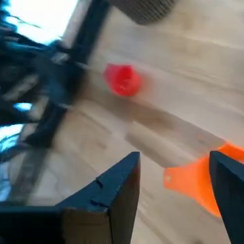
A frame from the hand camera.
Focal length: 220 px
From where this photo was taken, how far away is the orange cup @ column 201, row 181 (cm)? 26.5 centimetres
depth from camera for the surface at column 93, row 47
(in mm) 571 millimetres
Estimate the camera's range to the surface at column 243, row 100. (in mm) 295 millimetres
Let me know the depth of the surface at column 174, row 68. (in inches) 15.3 inches
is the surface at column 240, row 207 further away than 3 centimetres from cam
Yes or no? yes
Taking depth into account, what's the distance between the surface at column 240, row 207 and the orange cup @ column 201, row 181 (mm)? 210 millimetres
